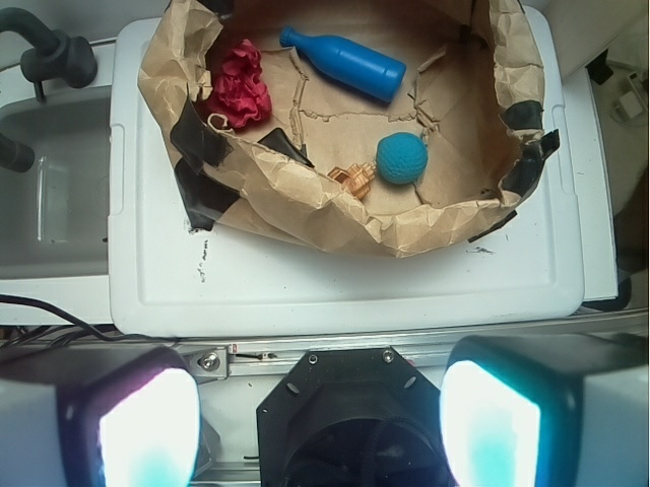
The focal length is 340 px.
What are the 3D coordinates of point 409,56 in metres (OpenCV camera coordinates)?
(0.087, -0.166, 0.282)

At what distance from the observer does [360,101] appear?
287 mm

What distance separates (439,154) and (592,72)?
179mm

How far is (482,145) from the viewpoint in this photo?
0.881 feet

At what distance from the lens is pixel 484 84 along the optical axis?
262mm

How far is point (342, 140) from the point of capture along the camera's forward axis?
0.284 m

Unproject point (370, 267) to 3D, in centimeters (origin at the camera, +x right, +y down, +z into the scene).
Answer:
(5.0, 1.5, 27.2)

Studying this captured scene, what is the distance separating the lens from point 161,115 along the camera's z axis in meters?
0.192

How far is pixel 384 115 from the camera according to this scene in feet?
0.935

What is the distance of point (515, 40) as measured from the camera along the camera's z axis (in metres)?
0.181

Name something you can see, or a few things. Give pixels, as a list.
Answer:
- red paper [239, 88]

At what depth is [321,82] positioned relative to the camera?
0.945ft
